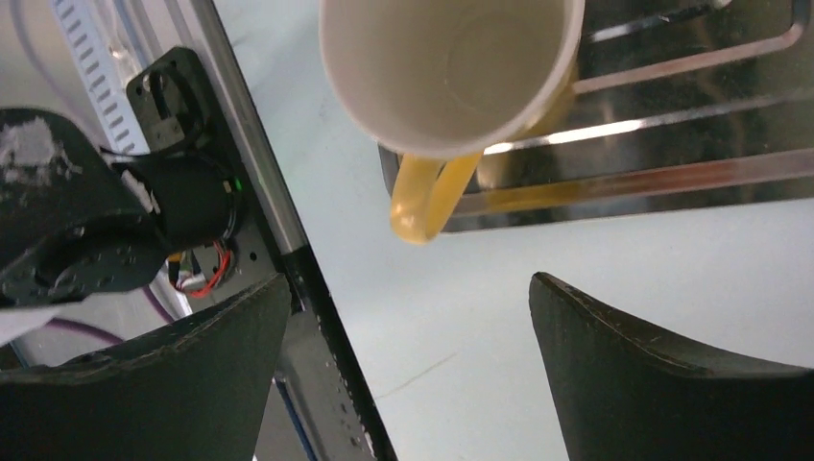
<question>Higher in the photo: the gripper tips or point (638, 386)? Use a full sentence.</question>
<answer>The gripper tips are higher in the photo.</answer>
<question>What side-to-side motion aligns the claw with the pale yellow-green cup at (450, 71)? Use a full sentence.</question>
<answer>The arm's lateral step to align the jaws with the pale yellow-green cup at (450, 71) is 2.2 centimeters to the right.</answer>
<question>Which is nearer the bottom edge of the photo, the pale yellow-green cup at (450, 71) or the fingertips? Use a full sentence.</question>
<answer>The fingertips are nearer the bottom of the photo than the pale yellow-green cup at (450, 71).</answer>
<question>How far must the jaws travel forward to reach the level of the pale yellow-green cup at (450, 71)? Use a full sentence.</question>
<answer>Depth-wise, along the approach, the pale yellow-green cup at (450, 71) lies in front of the fingers by 12.5 centimeters.</answer>
